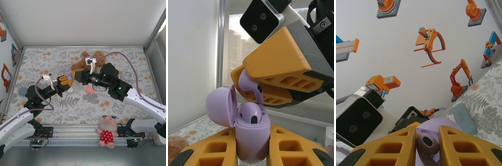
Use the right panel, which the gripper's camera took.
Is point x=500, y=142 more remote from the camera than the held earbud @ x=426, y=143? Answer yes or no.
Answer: yes
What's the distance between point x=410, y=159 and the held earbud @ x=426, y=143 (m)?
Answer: 0.023 m
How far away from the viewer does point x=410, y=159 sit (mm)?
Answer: 67 mm
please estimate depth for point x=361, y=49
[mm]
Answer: 589 mm
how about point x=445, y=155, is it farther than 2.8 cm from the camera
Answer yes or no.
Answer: yes
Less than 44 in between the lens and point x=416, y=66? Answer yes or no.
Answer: yes
